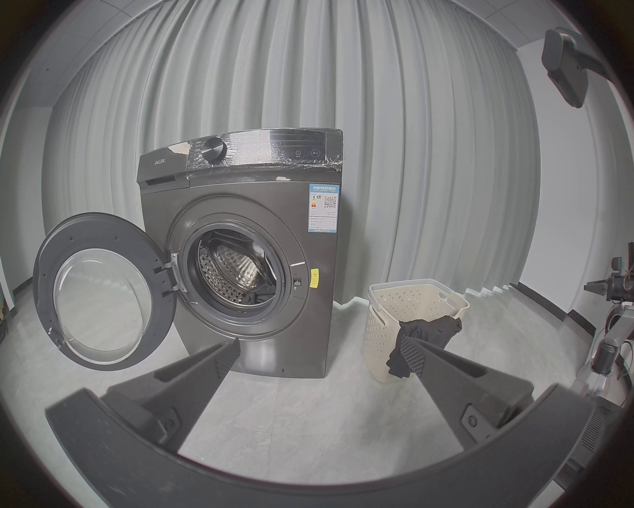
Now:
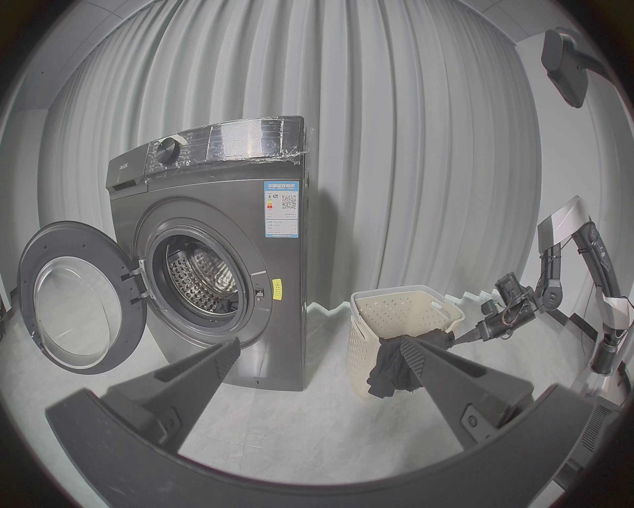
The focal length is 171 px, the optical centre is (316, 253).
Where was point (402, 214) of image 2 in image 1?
[410, 214]
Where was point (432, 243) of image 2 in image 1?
[437, 241]
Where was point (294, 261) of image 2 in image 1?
[331, 253]
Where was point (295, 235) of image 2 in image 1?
[334, 231]
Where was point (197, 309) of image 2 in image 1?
[227, 301]
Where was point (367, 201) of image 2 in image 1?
[378, 202]
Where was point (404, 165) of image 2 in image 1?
[412, 169]
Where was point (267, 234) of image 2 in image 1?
[310, 229]
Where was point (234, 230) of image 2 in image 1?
[278, 225]
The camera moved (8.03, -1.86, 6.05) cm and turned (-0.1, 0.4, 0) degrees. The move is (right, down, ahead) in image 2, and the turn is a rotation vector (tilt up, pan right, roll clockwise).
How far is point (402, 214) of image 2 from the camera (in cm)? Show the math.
Match in image 1: (410, 214)
Lens distortion: too large to triangulate
Estimated depth: about 88.8 cm
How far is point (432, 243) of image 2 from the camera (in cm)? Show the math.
Match in image 1: (437, 241)
Lens distortion: too large to triangulate
Estimated depth: about 92.7 cm
